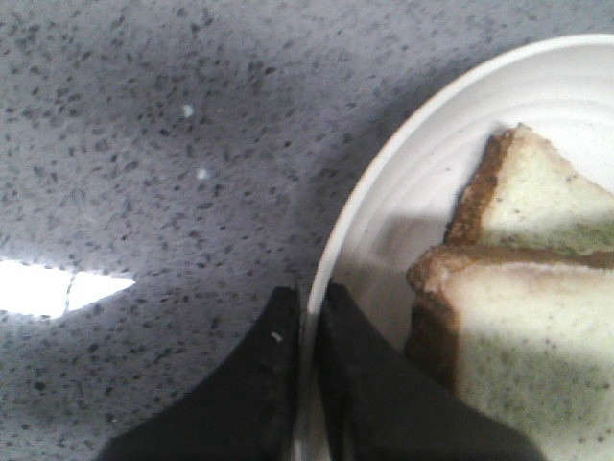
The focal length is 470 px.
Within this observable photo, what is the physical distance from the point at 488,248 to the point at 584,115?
65 millimetres

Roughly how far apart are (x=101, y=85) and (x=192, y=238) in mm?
47

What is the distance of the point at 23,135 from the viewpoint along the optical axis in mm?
122

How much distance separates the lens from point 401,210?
0.136 meters

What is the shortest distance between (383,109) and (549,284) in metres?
0.067

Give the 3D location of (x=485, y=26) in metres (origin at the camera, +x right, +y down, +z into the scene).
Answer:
(0.057, -0.059, 0.153)

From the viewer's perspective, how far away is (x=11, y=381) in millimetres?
121

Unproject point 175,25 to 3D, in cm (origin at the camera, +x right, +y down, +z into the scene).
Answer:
(-3.7, -5.1, 13.1)

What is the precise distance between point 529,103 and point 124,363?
0.139 m

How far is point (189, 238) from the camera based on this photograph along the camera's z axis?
13.2 cm

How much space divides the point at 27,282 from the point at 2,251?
0.010 metres

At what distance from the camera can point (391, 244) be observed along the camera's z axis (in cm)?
13.6

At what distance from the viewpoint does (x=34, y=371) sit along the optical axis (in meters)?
0.122

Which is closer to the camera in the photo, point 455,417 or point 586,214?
point 455,417

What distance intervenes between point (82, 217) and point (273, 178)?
0.171ft

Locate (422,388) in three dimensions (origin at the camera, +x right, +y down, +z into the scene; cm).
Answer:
(1.8, 2.8, 7.4)

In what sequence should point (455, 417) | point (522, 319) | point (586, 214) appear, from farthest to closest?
point (586, 214)
point (522, 319)
point (455, 417)

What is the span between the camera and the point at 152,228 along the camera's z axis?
12.9 centimetres

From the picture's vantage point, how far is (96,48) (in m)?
0.126

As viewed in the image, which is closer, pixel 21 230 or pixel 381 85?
pixel 21 230

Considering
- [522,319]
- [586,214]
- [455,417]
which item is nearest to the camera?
[455,417]

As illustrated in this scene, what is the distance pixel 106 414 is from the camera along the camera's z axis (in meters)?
0.127
